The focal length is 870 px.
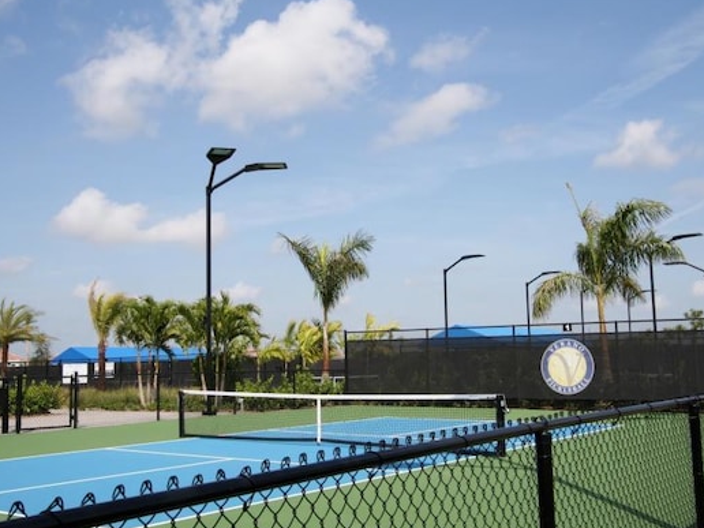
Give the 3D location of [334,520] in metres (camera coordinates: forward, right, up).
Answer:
(9.75, -0.19, -2.90)

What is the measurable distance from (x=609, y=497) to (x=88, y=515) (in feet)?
28.8

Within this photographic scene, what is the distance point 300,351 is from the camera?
4997cm

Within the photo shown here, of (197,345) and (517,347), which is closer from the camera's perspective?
(517,347)

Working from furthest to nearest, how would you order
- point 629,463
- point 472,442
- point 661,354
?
point 661,354 > point 629,463 > point 472,442

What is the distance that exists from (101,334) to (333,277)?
14294 millimetres

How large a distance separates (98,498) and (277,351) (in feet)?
123

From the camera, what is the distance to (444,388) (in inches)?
1175

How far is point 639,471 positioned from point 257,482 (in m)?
10.5

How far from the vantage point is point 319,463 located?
2.87m

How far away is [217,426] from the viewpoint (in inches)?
902

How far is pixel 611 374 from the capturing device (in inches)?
1052

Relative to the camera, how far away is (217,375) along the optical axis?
34019 mm

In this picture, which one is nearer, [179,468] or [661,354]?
[179,468]

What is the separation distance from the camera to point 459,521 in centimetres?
940

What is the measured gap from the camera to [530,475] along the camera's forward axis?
467 inches

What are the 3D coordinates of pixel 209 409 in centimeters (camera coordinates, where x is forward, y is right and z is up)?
(2478, -409, -419)

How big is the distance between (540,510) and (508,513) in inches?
247

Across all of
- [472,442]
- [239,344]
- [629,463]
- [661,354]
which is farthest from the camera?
[239,344]

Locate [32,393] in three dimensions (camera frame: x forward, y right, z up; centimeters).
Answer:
(2960, -1099, -445)

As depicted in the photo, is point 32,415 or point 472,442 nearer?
point 472,442

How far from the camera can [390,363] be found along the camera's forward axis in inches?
1214

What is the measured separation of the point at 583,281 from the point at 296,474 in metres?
29.1
